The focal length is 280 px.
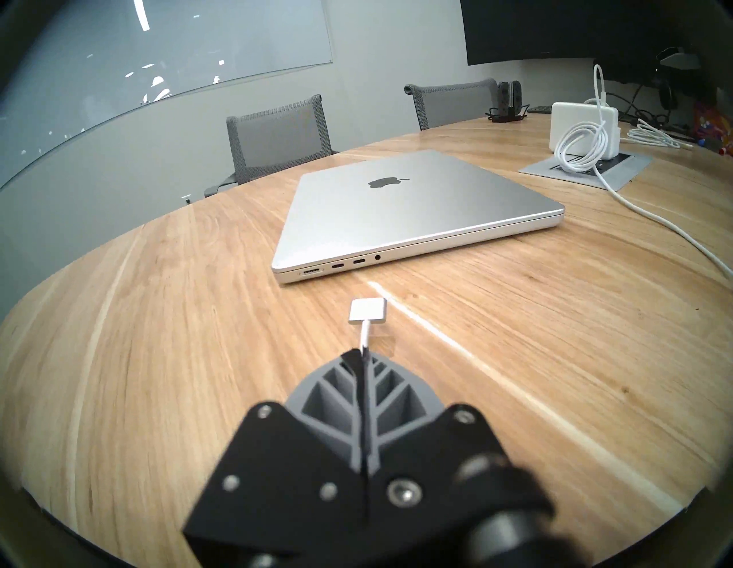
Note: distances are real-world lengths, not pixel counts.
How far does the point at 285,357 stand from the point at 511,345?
110 millimetres

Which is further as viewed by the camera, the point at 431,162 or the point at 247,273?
the point at 431,162

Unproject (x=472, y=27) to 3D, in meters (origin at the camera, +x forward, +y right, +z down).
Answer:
(0.997, 0.465, -1.094)

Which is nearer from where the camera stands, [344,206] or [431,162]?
[344,206]

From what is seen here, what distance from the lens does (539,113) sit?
932 millimetres

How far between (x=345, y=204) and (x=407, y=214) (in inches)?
3.00

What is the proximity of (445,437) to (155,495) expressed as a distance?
0.379 feet

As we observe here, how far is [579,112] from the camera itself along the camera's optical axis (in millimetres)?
322

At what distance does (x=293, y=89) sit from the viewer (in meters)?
2.050

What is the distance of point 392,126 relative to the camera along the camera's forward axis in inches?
96.14

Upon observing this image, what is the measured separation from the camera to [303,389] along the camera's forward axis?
3.54 inches

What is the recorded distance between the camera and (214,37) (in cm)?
160.9

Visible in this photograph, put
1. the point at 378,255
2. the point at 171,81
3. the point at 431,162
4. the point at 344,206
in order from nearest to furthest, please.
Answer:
the point at 378,255, the point at 344,206, the point at 431,162, the point at 171,81

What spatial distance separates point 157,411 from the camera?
0.123 meters

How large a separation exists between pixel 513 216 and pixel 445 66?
1649 millimetres

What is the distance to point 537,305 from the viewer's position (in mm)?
140

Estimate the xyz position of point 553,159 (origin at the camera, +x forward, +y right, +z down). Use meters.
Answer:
(0.357, 0.266, -0.173)

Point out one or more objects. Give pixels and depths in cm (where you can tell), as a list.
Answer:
- MacBook (405, 205): 24.5 cm
- charging cable (364, 336)
